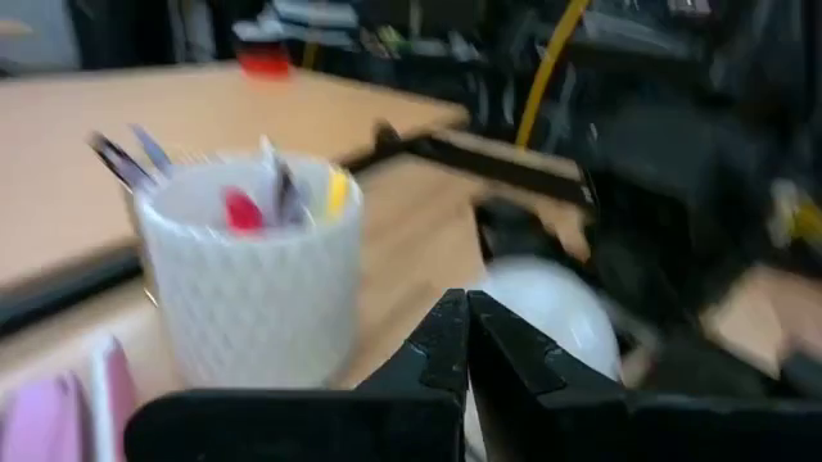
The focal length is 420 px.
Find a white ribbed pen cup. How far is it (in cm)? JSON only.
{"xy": [258, 289], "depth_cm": 20.5}
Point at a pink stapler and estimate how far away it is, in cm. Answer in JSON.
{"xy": [44, 415], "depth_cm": 20.6}
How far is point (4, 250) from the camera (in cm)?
36.3
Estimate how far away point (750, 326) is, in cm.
37.3
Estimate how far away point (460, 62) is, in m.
2.00
